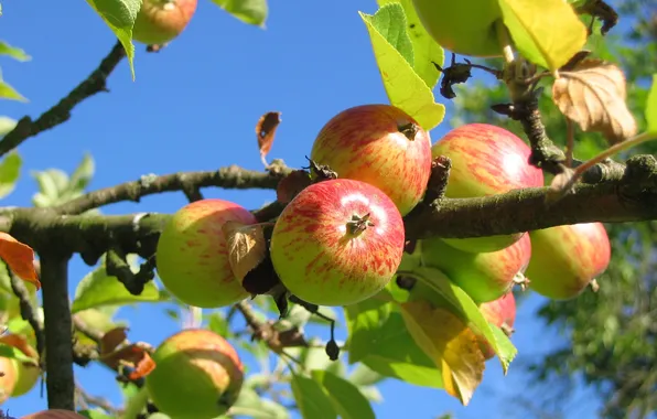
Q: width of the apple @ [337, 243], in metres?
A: 0.066 m
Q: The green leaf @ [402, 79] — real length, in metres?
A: 0.072 m
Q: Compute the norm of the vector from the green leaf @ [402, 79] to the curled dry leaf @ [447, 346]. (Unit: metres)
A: 0.185 m
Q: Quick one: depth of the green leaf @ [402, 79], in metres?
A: 0.609 m
